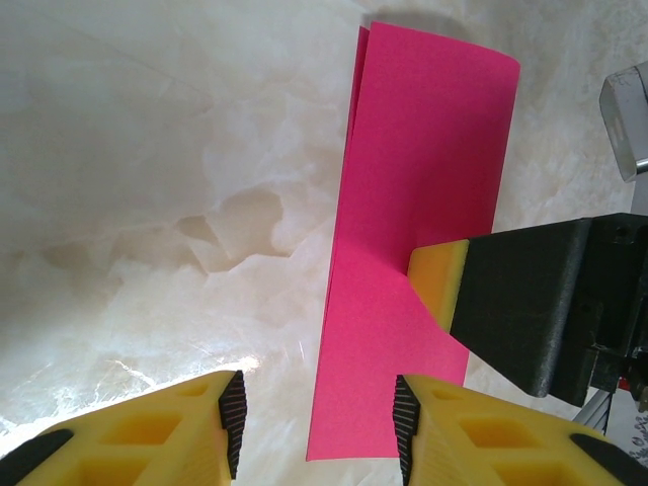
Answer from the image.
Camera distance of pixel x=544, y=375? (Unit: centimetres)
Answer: 12.8 cm
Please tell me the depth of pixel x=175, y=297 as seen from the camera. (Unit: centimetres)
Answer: 12.8 cm
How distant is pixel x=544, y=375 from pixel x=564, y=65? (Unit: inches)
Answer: 10.9 in
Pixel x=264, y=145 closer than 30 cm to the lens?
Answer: yes
